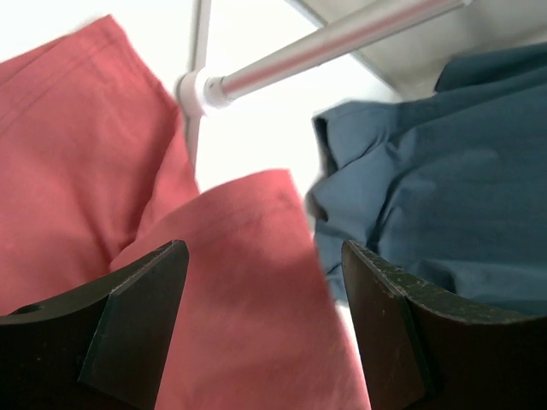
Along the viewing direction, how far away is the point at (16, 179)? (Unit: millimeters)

243 mm, roughly.

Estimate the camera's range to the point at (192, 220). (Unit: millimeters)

Depth: 177 mm.

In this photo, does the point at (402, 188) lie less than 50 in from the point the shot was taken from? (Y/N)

Y

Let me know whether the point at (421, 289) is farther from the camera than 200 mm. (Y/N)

N

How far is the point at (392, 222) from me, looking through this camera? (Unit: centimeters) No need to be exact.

60 cm.

